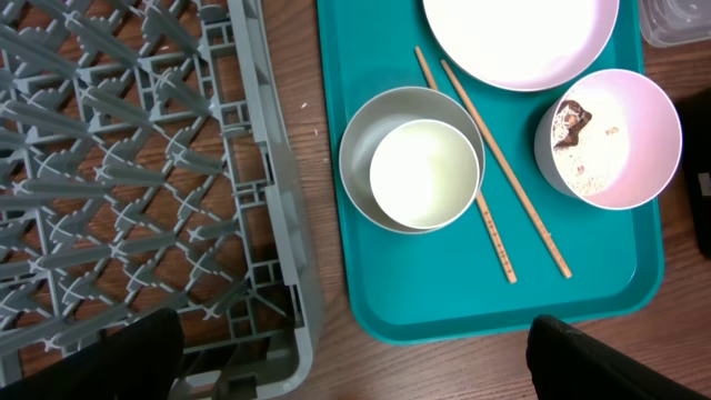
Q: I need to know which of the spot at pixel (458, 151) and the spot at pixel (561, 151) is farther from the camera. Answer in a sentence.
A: The spot at pixel (561, 151) is further.
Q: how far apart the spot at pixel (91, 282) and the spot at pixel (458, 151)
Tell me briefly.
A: Best guess: 326 millimeters.
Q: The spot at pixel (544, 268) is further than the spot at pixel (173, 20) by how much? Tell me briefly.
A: Estimated 92 millimeters.
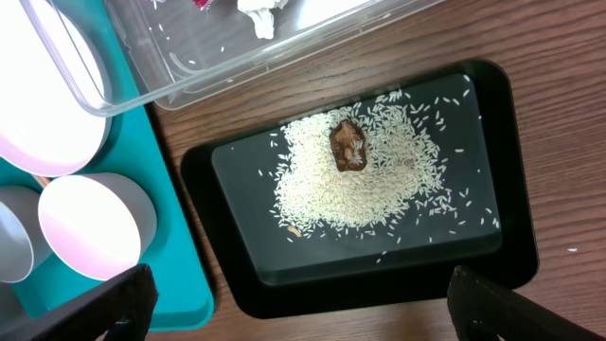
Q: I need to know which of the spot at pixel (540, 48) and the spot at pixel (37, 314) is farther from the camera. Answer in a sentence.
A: The spot at pixel (37, 314) is further.
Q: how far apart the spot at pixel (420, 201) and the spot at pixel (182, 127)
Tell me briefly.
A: Best guess: 243 millimeters.
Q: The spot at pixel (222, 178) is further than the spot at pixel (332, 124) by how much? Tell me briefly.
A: Estimated 42 millimeters.
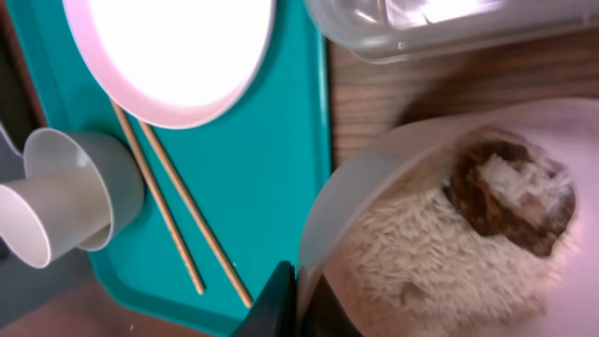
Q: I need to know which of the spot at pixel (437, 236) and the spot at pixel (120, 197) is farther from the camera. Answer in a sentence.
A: The spot at pixel (120, 197) is further.
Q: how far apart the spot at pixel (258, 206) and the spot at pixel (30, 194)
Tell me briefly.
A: Best guess: 173 millimeters.
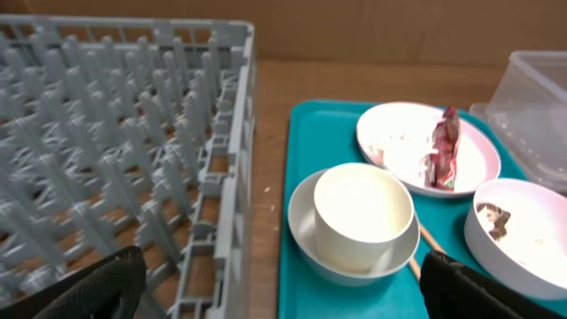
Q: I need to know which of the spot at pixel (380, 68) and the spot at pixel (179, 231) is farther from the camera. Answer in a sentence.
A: The spot at pixel (380, 68) is further.
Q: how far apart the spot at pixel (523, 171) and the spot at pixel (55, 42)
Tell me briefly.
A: Best guess: 725 millimeters.
